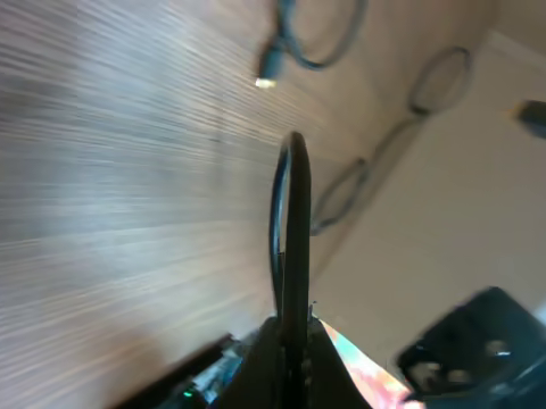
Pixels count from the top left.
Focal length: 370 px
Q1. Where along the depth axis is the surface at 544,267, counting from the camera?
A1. about 705 millimeters

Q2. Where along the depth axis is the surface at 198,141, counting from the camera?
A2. about 242 millimeters

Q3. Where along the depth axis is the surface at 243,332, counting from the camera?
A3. about 684 millimeters

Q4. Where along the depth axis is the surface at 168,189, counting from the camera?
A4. about 249 millimeters

